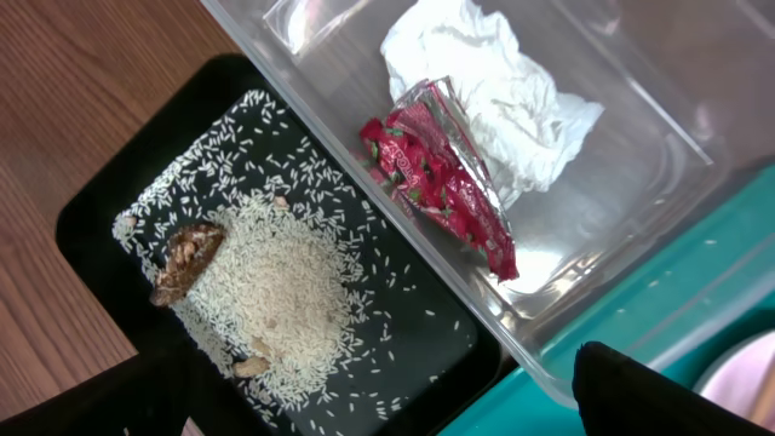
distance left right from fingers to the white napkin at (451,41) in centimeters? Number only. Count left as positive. -3.8
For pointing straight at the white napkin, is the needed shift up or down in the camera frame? up
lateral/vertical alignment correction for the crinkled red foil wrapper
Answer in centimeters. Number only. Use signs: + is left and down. (-1.8, -0.7)
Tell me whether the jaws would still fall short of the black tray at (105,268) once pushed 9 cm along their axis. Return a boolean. true
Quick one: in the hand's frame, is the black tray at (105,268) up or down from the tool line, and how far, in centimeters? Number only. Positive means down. 8.4
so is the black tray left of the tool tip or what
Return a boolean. true
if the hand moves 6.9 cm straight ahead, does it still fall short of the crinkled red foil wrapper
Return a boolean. true
